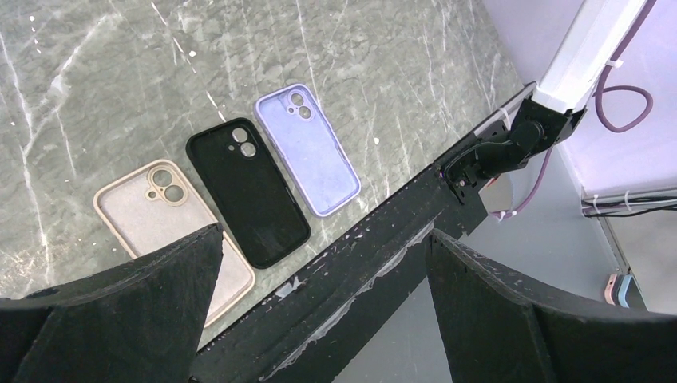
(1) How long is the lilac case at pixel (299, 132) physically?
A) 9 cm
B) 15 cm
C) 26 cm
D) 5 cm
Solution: B)
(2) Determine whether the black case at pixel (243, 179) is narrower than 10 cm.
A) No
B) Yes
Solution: B)
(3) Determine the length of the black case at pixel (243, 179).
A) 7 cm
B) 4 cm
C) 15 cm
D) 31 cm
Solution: C)
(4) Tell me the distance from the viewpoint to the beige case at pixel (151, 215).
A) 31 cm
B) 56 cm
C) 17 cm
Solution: A)
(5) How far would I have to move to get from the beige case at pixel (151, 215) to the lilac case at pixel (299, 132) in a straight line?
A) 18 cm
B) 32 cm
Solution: A)
